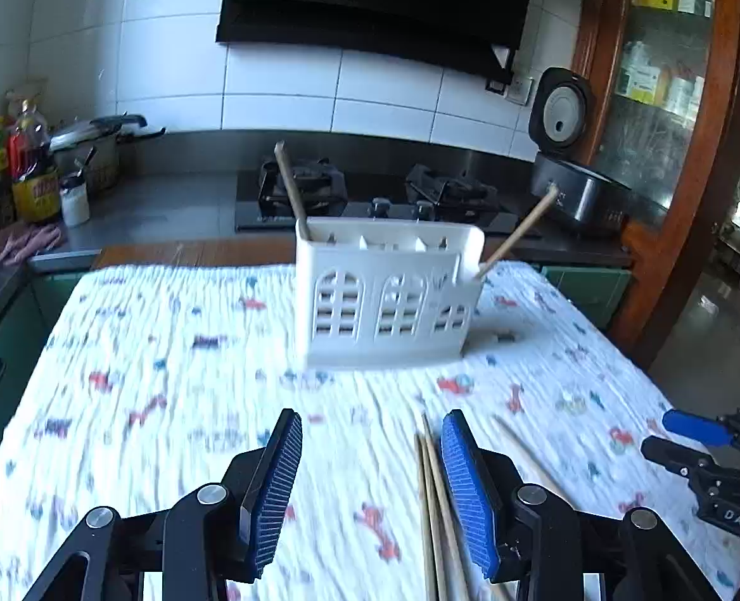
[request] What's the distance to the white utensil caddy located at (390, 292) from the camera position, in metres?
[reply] 0.362m.
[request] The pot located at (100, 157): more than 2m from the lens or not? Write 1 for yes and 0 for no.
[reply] 0
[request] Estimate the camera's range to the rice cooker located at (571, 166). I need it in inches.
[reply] 38.9in.
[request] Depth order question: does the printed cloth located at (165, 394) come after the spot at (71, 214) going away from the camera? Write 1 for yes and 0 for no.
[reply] 0
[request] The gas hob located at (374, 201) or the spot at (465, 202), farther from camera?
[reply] The spot at (465, 202).
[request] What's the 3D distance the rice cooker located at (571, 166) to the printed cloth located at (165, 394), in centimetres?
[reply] 112.9cm.
